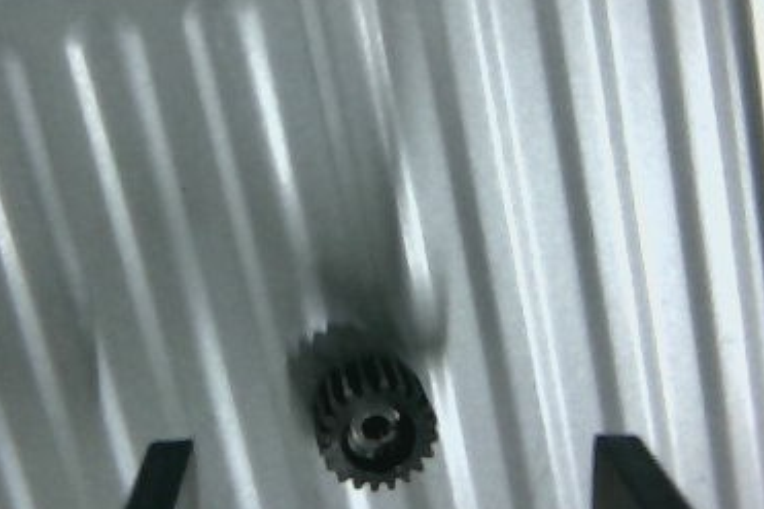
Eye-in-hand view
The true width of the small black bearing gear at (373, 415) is 2.2 centimeters.
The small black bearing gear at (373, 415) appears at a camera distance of 17.3 centimeters.
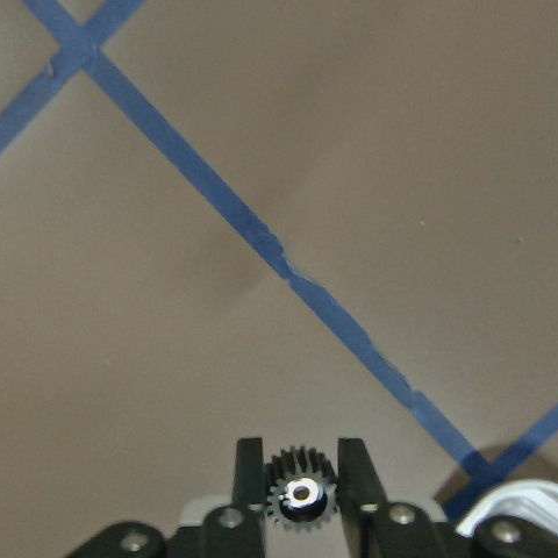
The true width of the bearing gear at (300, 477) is 1.7 centimeters.
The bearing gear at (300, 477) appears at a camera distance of 13.6 centimeters.
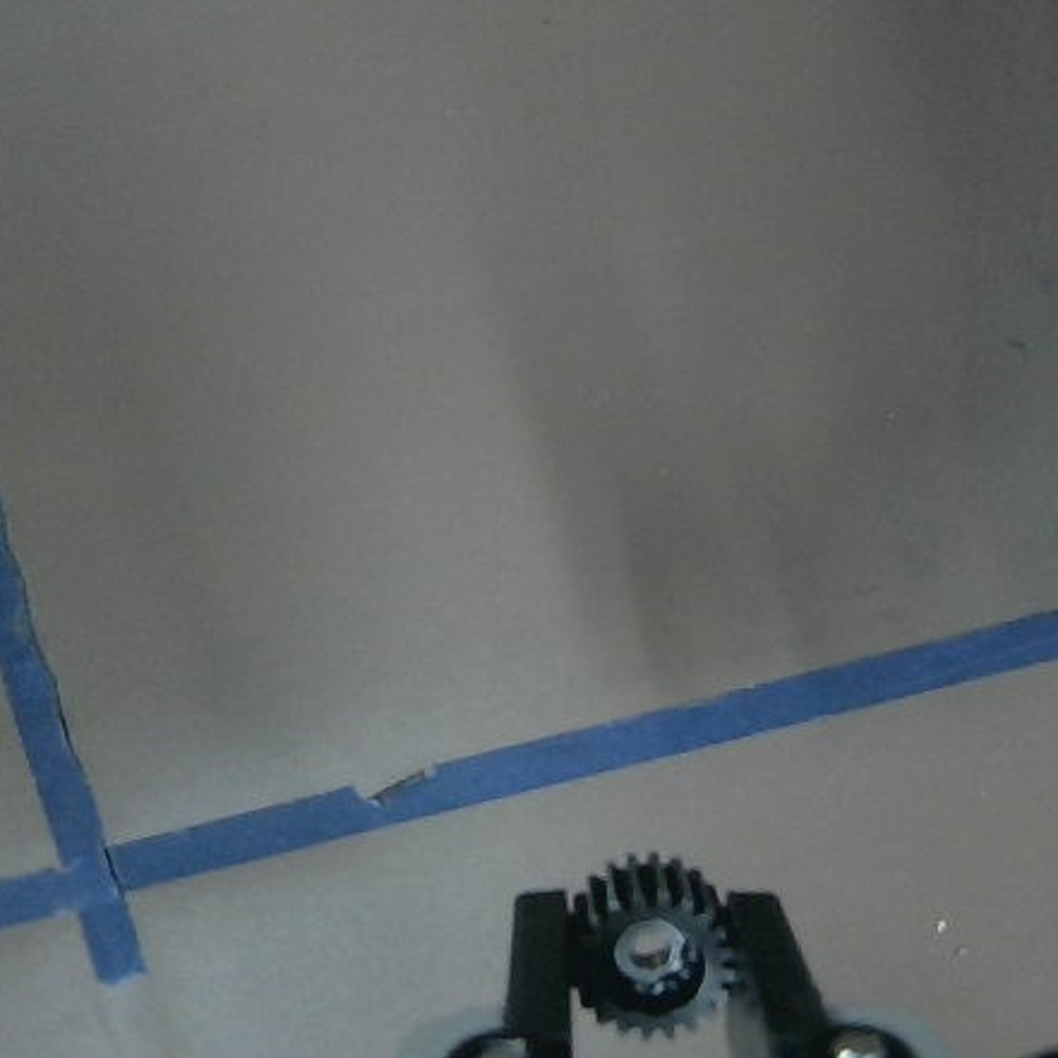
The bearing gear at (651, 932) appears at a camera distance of 13.9 centimeters.
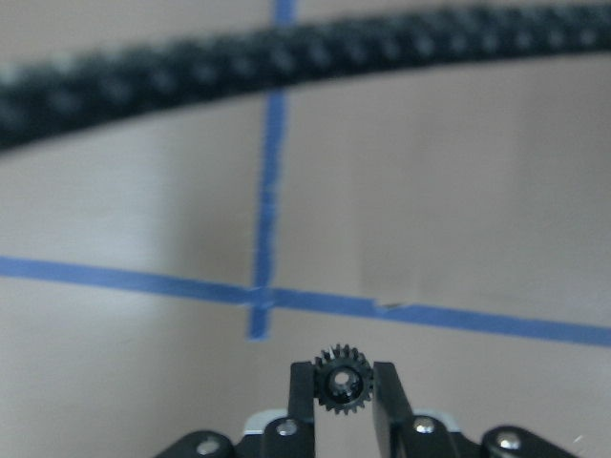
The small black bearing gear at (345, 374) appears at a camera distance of 14.8 centimeters.
